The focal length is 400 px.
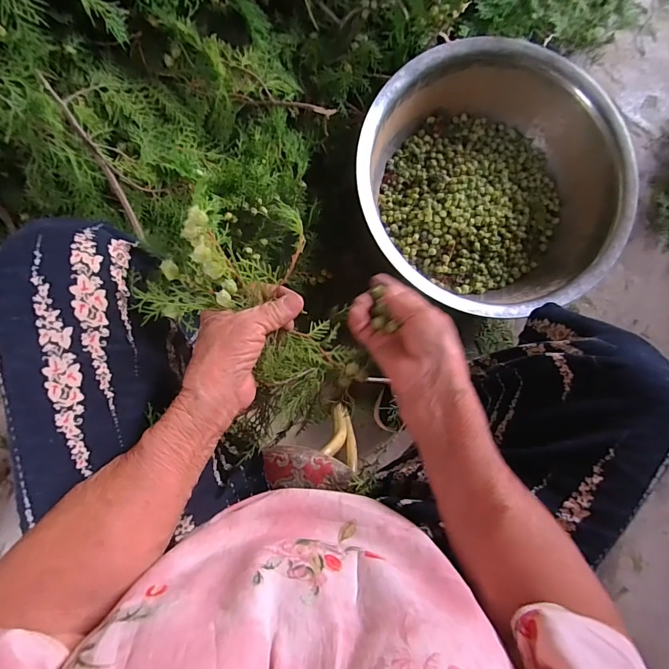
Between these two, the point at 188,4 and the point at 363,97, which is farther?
the point at 363,97

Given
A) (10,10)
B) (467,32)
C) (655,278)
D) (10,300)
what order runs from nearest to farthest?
(10,300) < (10,10) < (467,32) < (655,278)

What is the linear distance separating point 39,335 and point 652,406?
44.9 centimetres

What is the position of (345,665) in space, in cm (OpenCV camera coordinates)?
(0.6, 17.4, 20.9)

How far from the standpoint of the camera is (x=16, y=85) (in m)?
0.446

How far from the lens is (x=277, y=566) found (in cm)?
25.3

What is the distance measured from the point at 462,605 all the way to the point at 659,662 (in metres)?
0.876

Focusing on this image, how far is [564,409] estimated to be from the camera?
0.348m

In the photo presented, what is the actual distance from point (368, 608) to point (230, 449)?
224 millimetres

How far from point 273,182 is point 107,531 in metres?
0.503

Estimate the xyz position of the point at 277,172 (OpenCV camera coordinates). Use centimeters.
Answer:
(-8.7, -24.6, 60.6)

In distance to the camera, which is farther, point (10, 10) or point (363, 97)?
point (363, 97)

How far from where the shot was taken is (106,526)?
0.844ft

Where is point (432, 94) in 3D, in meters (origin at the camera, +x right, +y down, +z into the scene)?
(0.173, -0.424, 0.704)

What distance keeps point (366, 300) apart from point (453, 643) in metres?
0.264

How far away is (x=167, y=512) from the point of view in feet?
0.924

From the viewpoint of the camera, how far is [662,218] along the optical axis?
76.3 cm

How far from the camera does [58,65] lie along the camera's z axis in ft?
1.610

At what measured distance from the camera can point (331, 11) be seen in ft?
2.029

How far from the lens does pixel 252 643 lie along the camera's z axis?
20.1 cm

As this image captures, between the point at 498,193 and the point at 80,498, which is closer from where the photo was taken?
the point at 80,498

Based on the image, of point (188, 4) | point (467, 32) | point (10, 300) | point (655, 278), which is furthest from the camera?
point (655, 278)

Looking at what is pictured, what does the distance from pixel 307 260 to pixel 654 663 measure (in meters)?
0.995
